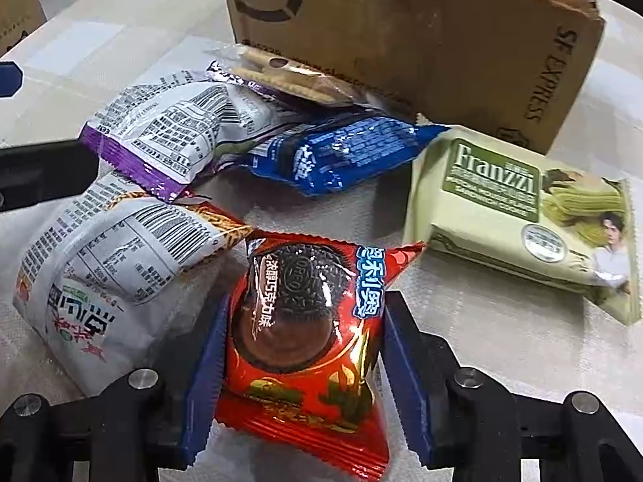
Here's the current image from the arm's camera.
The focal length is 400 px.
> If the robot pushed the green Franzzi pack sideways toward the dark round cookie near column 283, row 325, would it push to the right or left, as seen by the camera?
left
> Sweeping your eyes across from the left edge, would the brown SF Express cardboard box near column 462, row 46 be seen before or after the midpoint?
after
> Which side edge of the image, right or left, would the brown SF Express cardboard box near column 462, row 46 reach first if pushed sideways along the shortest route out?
right
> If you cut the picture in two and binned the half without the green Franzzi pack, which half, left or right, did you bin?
left
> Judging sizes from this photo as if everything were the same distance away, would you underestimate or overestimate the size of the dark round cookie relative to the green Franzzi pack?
overestimate
